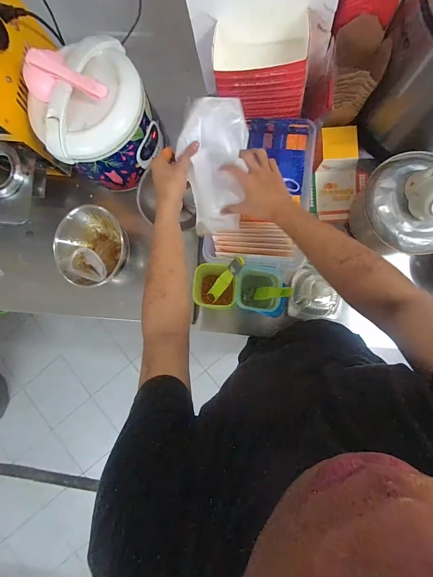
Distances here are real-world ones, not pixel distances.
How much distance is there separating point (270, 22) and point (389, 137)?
0.380m

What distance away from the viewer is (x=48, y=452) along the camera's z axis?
1.665 metres

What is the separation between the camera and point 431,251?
0.619m

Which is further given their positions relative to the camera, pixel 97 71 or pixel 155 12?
pixel 155 12

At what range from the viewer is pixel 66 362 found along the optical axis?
1670 mm

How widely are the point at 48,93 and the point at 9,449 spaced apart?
6.358 ft

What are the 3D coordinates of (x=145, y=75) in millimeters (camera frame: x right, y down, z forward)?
(-256, -765, 1020)

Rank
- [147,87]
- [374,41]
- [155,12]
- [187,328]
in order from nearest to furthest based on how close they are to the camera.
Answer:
[187,328]
[374,41]
[155,12]
[147,87]

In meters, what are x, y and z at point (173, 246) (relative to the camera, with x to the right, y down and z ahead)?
(-0.076, -0.075, 0.507)

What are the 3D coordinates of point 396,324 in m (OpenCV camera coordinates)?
(0.246, 0.050, 0.388)

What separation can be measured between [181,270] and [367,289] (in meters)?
0.300

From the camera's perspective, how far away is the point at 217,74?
577 mm

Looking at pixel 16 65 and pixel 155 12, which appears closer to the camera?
pixel 16 65

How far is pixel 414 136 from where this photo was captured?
2.192ft

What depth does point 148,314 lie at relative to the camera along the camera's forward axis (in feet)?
1.551

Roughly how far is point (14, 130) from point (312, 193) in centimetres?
72.3

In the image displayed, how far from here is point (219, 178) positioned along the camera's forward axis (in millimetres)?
566

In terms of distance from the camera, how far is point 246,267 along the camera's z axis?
0.658 meters

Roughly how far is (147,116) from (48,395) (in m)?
1.657

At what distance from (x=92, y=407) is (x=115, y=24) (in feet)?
5.875

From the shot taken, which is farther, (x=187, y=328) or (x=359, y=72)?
(x=359, y=72)

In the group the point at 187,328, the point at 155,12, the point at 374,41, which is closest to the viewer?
the point at 187,328

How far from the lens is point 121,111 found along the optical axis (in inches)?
23.34
